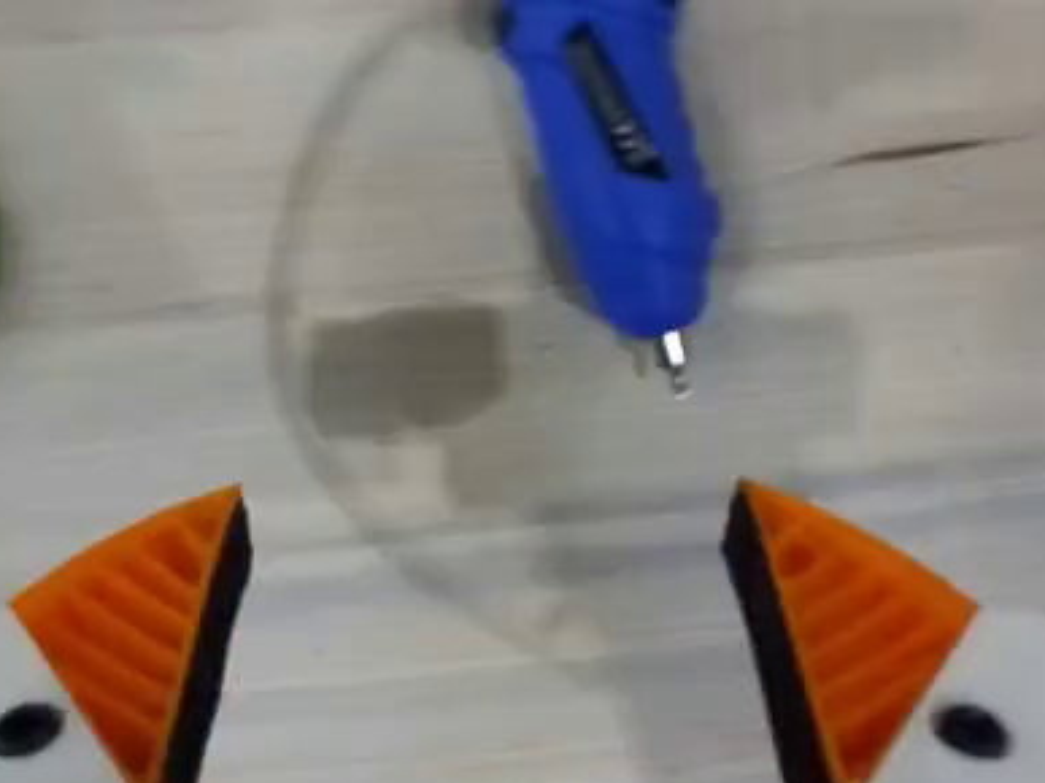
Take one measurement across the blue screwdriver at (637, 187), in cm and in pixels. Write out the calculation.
Real size ~ 4.5 cm
Edge pixels: (554, 205), (702, 174)
Apparent size = sqrt((702 - 554)**2 + (205 - 174)**2) = 151 px
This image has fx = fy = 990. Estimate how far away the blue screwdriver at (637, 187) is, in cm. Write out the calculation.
Depth = focal length * real size / apparent size = 990 * 4.5 / 151 = 29.5 cm
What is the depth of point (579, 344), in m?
0.350
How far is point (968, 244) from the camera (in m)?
0.343
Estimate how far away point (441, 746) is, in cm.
39.8
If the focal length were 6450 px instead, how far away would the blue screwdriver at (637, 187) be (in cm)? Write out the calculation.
Depth = focal length * real size / apparent size = 6450 * 4.5 / 151 = 192.2 cm
